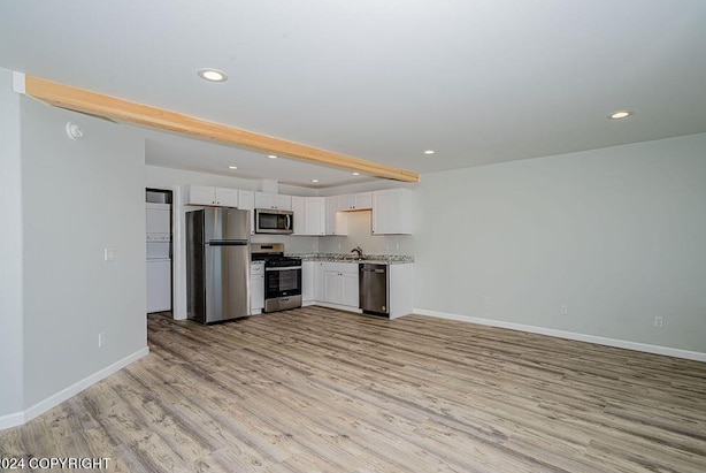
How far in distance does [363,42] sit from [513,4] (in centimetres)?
78

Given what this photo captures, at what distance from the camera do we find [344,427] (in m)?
2.48

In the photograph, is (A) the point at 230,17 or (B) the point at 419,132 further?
(B) the point at 419,132

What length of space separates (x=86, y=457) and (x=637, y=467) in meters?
3.27

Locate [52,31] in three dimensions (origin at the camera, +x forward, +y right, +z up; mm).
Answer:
(1929, -1654, 1124)

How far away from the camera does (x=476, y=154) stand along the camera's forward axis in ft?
15.8

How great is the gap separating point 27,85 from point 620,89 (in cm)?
436

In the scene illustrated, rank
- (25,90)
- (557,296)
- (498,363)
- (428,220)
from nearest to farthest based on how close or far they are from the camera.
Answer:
1. (25,90)
2. (498,363)
3. (557,296)
4. (428,220)

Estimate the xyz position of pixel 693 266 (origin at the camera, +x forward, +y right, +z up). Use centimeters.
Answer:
(399, 378, -33)

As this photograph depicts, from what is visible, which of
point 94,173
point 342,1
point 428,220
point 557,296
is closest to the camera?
point 342,1

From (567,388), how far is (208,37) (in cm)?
384

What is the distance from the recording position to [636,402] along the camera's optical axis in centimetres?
291

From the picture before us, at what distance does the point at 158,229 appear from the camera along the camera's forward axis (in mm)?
6422

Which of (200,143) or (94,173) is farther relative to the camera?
(200,143)

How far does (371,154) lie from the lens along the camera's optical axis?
4.78m

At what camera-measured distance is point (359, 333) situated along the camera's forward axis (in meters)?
5.03

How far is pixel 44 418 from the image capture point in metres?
2.56

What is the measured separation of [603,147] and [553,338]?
2.53 meters

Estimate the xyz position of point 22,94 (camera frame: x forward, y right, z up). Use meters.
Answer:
(2.52, -2.38, 1.02)

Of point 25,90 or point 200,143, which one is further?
point 200,143

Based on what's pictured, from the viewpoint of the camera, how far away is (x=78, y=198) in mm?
3026

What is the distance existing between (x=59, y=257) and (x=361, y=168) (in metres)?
3.63

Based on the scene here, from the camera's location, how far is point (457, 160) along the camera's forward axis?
16.9 feet
